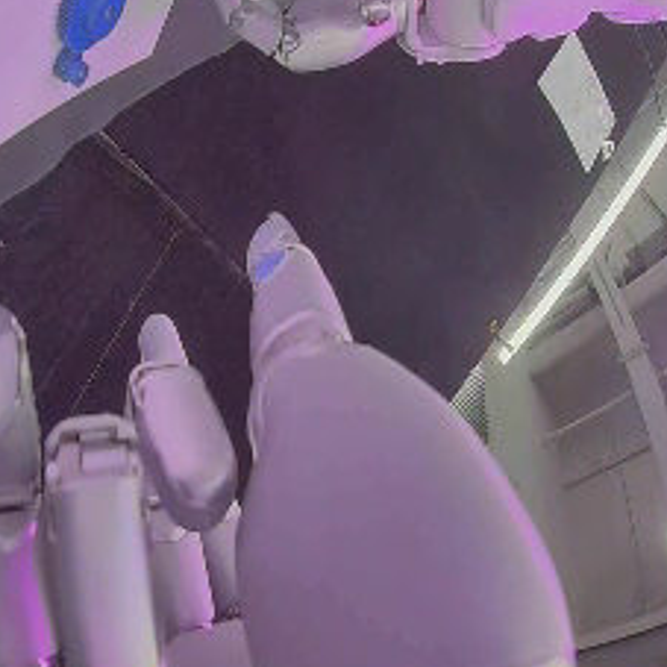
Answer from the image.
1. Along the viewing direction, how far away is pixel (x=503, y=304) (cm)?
119.6cm
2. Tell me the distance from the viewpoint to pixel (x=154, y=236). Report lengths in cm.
89.0cm
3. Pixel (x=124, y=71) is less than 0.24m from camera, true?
No
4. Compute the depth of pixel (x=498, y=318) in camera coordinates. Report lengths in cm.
120.3cm
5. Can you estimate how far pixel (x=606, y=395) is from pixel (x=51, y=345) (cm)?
323.1cm
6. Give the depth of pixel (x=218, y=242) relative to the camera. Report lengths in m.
1.008m
